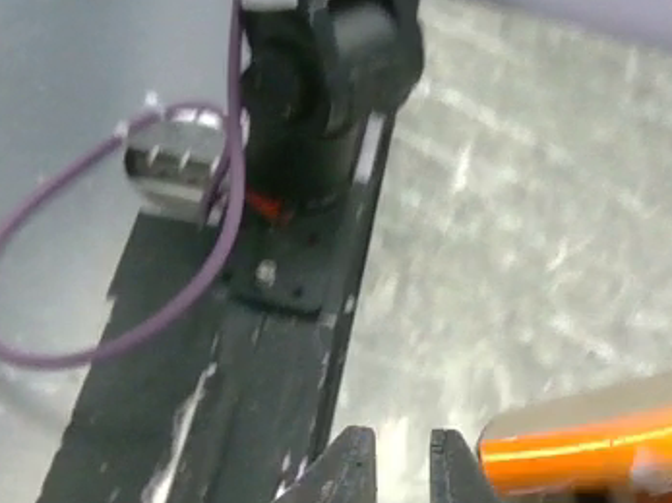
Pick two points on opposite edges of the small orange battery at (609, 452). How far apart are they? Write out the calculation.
Actual size ≈ 1.2 cm
Opposite edges: (604, 422), (616, 487)
Apparent size = √((616 - 604)² + (487 - 422)²) = 66 px
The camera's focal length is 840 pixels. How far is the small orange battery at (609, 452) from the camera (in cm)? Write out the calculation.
Depth = focal length · actual size / apparent size = 840 · 1.2 / 66 = 15.3 cm
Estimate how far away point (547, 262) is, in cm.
54.4
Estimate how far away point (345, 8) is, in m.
0.401
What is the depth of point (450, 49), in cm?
64.6
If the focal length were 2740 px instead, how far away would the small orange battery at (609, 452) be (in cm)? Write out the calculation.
Depth = focal length · actual size / apparent size = 2740 · 1.2 / 66 = 49.8 cm
